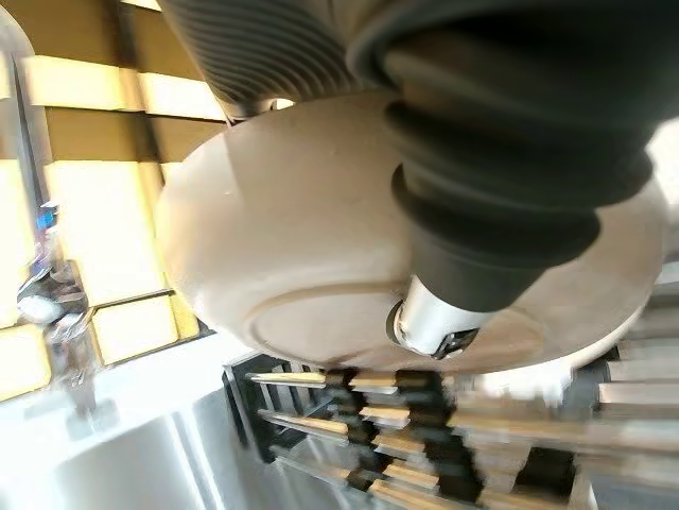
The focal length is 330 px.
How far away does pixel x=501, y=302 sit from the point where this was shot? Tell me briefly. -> The range from the camera to pixel x=501, y=302 is 8.1 cm.
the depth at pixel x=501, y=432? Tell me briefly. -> Seen from the camera, pixel x=501, y=432 lies at a depth of 21.5 cm.
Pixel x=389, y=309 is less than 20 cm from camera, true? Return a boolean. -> true
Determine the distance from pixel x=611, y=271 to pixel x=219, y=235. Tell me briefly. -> A straight line from pixel x=611, y=271 to pixel x=219, y=235 would be 13.6 cm long.
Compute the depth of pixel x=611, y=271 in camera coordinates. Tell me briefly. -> From the lens, pixel x=611, y=271 is about 11.3 cm away.
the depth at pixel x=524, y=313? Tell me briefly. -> Along the camera's viewing axis, pixel x=524, y=313 is 13.0 cm out.
